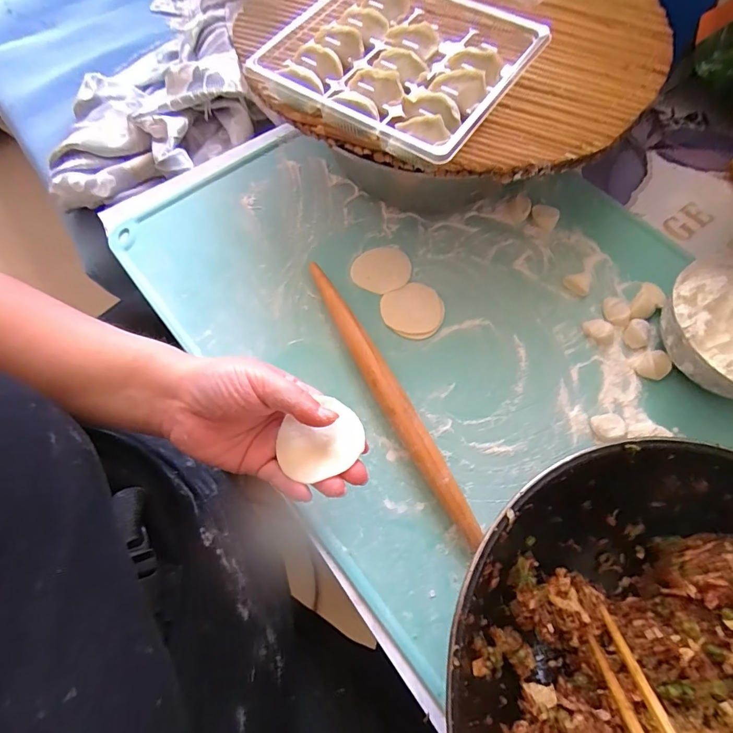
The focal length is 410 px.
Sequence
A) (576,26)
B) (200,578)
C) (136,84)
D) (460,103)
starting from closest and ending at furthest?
(200,578) < (460,103) < (576,26) < (136,84)

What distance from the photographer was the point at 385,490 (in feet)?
1.19

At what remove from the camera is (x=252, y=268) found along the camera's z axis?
1.489 feet

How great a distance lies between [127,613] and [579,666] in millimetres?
302

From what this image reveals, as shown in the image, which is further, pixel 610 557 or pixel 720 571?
pixel 610 557

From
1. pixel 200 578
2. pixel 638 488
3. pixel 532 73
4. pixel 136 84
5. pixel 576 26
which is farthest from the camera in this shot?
pixel 136 84

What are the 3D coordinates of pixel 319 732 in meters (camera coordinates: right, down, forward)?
(-0.036, 0.284, 0.322)

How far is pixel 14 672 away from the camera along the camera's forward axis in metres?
0.14

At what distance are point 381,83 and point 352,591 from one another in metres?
0.43

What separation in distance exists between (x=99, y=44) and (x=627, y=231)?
1.08 metres

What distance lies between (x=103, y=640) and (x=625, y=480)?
1.117 feet

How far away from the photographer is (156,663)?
0.610 feet

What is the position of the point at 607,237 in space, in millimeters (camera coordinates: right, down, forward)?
(274, -146, 471)

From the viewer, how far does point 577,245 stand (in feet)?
1.53

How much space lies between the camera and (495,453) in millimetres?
374

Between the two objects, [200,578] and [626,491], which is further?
[626,491]

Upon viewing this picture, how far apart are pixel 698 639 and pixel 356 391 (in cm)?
30.8

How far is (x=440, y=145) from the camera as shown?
1.040 feet

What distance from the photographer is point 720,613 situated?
0.931 feet

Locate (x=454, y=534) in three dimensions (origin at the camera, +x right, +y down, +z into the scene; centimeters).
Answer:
(7.4, 14.1, 34.7)

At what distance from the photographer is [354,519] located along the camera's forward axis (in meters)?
0.35

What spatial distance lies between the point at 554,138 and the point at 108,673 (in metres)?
0.47

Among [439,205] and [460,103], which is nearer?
[460,103]
